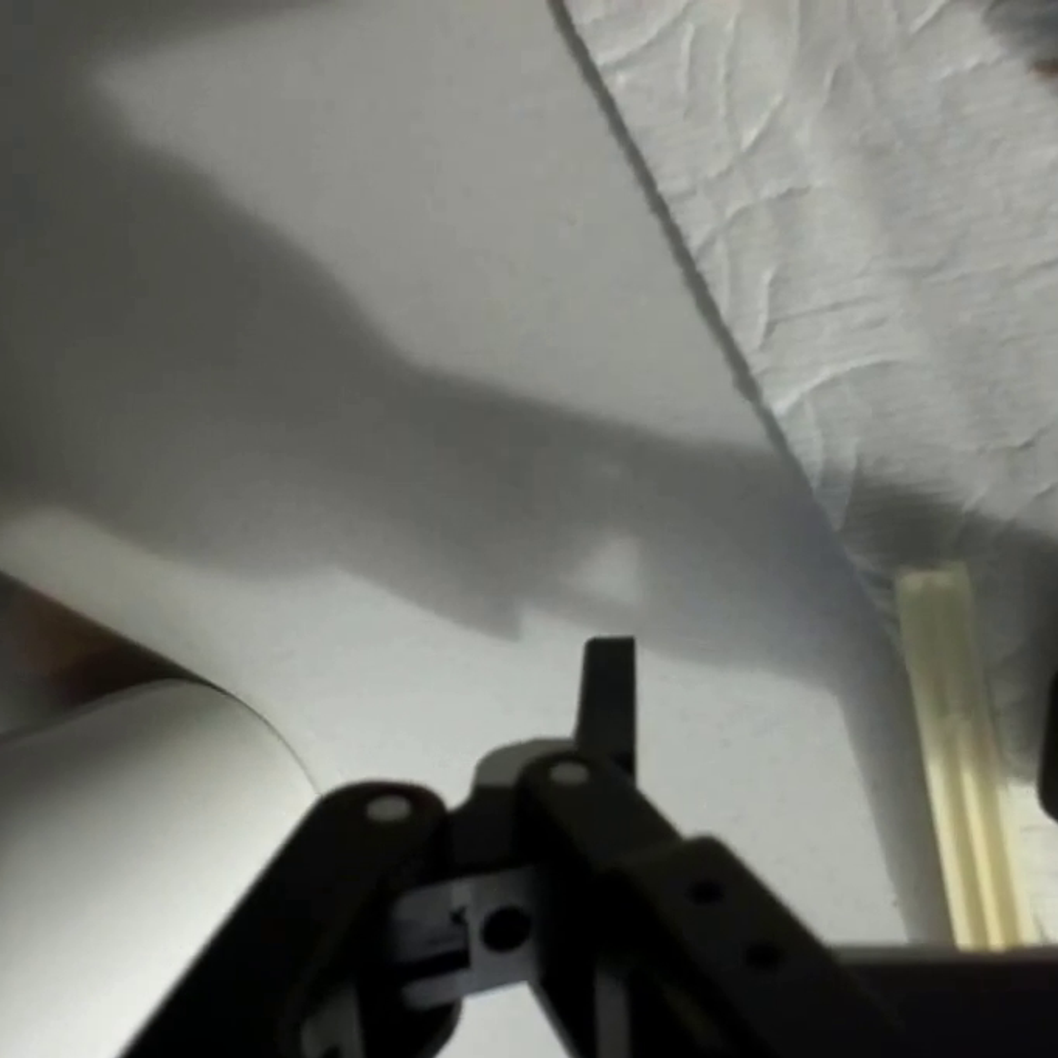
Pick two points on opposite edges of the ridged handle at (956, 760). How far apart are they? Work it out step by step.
Physical size: about 1.1 cm
Edge pixels: (924, 767), (1000, 752)
Size in pixels = sqrt((1000 - 924)^2 + (767 - 752)^2) = 77 px
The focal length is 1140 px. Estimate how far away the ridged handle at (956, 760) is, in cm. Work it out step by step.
Depth = focal length * physical size / size in pixels = 1140 * 1.1 / 77 = 16.3 cm
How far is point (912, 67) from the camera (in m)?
0.15
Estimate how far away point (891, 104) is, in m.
0.15
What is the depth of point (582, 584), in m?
0.19
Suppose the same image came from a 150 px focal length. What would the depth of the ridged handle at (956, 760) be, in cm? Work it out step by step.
Depth = focal length * physical size / size in pixels = 150 * 1.1 / 77 = 2.1 cm
